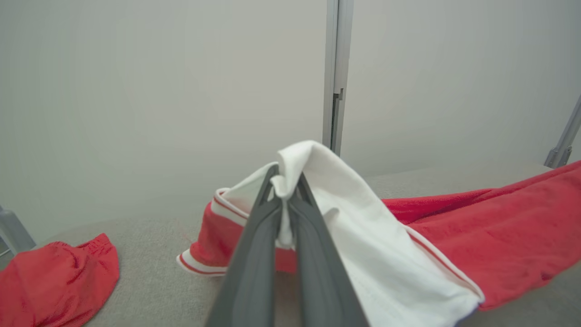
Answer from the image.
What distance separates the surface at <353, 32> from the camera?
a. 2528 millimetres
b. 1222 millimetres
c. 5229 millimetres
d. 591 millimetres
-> d. 591 millimetres
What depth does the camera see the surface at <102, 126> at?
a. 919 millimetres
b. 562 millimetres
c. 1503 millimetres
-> b. 562 millimetres
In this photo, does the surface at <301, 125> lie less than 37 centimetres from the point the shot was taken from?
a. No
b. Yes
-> a. No
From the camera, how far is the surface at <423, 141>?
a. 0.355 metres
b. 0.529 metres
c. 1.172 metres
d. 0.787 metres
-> d. 0.787 metres
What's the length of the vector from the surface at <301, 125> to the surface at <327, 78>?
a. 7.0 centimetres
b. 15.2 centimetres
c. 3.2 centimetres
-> b. 15.2 centimetres
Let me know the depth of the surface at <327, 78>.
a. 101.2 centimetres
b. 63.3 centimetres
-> b. 63.3 centimetres
